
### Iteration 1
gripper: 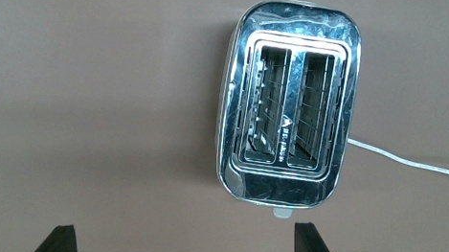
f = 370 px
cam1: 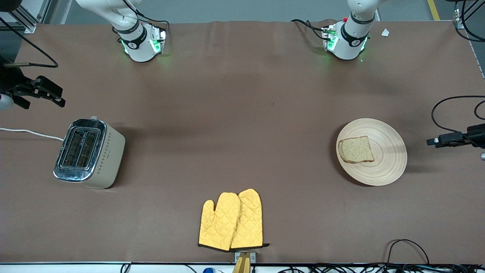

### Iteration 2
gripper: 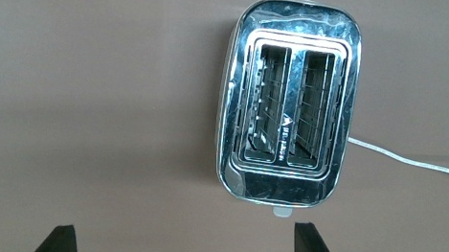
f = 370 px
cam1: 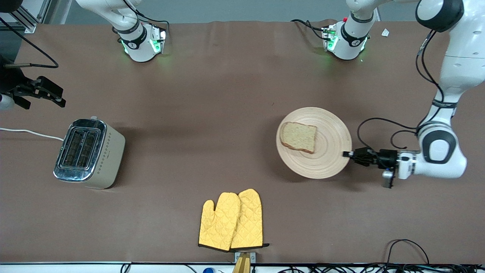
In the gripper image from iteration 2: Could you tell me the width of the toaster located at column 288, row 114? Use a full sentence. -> The toaster located at column 288, row 114 is roughly 15.8 centimetres across.
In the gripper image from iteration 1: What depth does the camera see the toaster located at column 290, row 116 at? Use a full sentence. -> The depth at the toaster located at column 290, row 116 is 44.1 centimetres.
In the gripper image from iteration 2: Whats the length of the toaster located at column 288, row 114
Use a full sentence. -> The longest side of the toaster located at column 288, row 114 is approximately 24.7 centimetres.
